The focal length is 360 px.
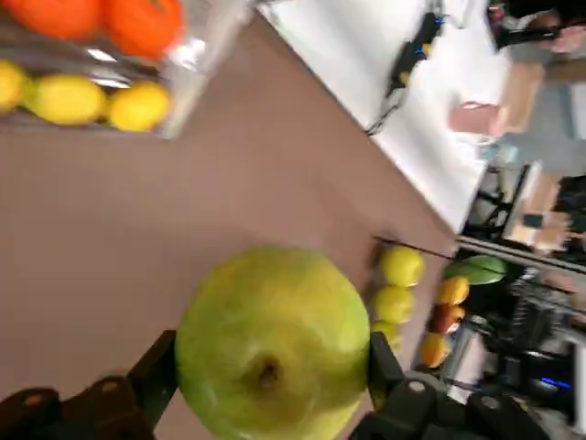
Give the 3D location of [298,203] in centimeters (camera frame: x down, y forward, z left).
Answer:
(-4.6, 75.0, -0.9)

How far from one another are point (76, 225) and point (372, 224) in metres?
0.71

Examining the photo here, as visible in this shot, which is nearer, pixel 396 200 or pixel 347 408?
pixel 347 408

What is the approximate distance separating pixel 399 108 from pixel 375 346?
0.91 m

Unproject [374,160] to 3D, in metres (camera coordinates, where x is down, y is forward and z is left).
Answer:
(-0.163, 0.904, -0.202)

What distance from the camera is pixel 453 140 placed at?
1.20m

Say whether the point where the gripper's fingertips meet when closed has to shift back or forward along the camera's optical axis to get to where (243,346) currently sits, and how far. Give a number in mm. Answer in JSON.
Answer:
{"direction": "back", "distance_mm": 40}

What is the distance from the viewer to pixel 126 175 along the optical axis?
496 millimetres

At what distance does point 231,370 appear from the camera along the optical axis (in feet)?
0.38

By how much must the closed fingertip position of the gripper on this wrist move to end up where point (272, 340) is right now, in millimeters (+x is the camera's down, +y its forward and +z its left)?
(-13, -40, -1)

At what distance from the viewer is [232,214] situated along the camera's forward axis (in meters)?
0.64

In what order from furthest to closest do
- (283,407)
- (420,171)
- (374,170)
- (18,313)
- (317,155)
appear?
(420,171), (374,170), (317,155), (18,313), (283,407)

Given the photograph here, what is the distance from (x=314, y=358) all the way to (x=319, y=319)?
0.01m

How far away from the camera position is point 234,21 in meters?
0.55

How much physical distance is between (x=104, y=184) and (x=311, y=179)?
41.0cm

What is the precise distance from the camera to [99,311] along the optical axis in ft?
1.67

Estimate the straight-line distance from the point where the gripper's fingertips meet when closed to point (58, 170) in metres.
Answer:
0.42

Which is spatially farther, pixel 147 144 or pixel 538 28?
pixel 538 28

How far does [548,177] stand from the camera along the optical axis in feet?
6.57

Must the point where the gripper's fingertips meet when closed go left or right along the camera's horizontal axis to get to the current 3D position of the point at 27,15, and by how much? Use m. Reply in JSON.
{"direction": "left", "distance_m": 0.206}

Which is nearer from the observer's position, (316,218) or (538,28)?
(316,218)

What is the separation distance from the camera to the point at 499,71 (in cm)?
135.8

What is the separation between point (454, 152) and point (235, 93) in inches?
36.10

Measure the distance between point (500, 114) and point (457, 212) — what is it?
0.42 m

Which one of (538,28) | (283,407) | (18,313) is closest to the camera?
(283,407)

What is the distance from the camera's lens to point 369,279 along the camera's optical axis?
101.6 cm

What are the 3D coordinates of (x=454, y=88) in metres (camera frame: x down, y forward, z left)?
(-0.437, 1.130, -0.512)
